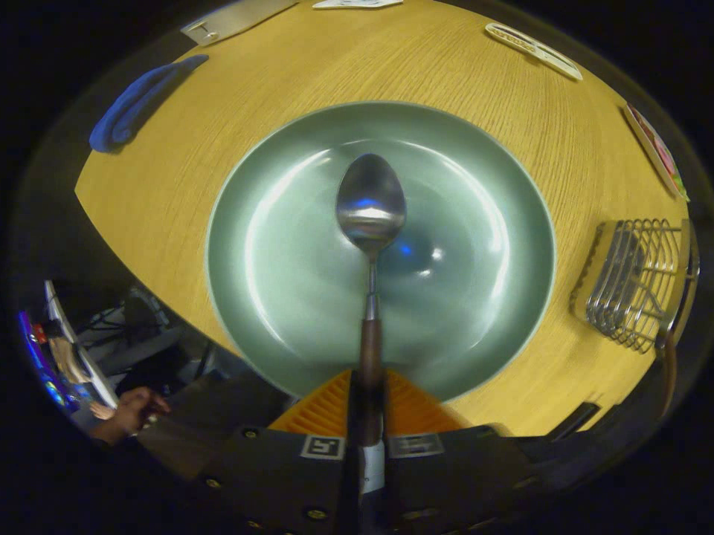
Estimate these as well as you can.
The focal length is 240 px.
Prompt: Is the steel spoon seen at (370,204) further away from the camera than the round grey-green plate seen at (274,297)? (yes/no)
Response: No

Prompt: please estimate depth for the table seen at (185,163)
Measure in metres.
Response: That's 0.165 metres.

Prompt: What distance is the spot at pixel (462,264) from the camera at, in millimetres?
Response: I'd say 140 millimetres.

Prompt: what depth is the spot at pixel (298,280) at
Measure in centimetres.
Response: Around 15.0 centimetres.

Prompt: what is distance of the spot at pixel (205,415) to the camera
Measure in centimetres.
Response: Roughly 27.2 centimetres from the viewpoint.

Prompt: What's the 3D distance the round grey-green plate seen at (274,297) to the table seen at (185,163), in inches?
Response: approx 6.8 inches

